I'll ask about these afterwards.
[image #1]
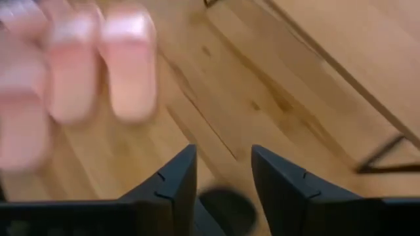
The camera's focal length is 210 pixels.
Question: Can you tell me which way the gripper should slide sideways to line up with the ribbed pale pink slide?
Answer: left

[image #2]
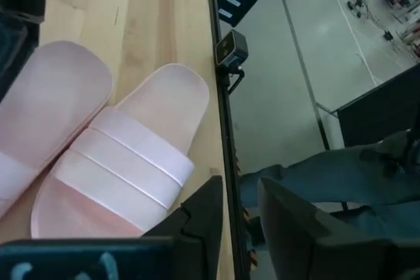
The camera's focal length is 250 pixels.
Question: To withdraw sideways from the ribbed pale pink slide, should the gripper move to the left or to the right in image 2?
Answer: right

